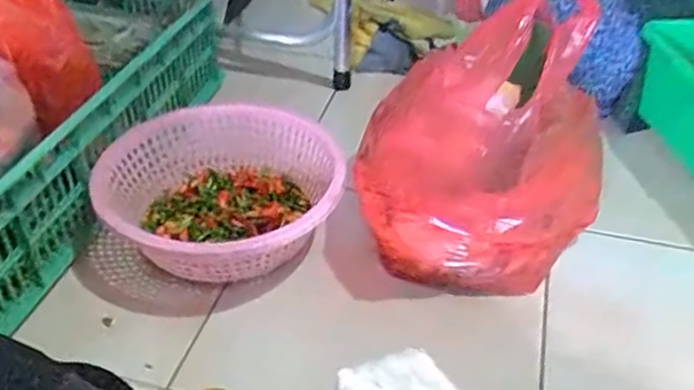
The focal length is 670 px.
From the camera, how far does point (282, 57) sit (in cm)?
97.4

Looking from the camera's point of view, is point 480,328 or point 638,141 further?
point 638,141

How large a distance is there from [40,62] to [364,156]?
0.317 meters

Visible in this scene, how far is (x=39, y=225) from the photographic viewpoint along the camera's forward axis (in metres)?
0.613

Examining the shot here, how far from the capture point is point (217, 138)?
2.456 ft

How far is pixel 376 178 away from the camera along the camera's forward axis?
0.652 metres

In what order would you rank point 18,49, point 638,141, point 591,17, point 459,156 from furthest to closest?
point 638,141 > point 18,49 > point 459,156 > point 591,17

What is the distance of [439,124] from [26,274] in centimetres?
39.2

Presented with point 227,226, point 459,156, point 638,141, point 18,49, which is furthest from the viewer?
point 638,141

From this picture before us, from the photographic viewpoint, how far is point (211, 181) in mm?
754

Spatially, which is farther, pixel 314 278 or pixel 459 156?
pixel 314 278

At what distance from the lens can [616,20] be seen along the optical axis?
0.757 meters

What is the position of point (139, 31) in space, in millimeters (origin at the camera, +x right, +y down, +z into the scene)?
(-280, -220, 898)

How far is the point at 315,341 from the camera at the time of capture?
1.971 feet

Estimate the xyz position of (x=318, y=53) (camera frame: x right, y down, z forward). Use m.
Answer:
(-0.039, -0.199, 0.938)

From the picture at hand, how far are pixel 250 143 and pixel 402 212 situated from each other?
0.213 metres

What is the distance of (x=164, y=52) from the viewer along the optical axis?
76.9 cm

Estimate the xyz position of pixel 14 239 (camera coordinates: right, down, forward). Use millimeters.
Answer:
(-289, 38, 580)

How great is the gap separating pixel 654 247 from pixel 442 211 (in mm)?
245

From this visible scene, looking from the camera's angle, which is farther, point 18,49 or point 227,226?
point 227,226

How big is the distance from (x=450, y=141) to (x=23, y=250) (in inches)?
15.26

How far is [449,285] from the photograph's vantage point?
2.083 feet

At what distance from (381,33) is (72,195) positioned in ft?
1.684
